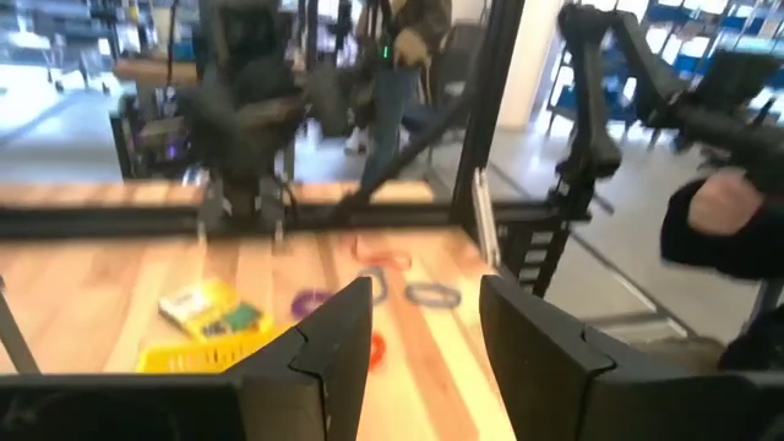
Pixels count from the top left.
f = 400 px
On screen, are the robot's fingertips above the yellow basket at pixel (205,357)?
yes
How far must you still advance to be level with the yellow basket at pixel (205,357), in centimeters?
18.7 cm
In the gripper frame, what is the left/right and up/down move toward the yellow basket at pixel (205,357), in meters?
left: 0.176 m, down: 0.172 m
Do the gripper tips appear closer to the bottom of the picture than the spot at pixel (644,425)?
no
